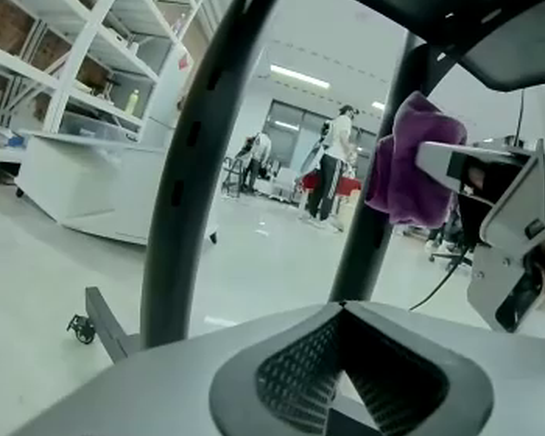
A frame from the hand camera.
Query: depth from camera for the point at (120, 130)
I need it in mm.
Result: 1706
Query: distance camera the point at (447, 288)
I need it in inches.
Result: 52.3
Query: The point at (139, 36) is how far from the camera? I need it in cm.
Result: 196.1
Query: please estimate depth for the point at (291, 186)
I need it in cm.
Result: 537.5
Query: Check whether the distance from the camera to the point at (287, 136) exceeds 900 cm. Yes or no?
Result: No
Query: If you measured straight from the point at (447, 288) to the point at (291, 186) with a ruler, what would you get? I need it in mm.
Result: 4306
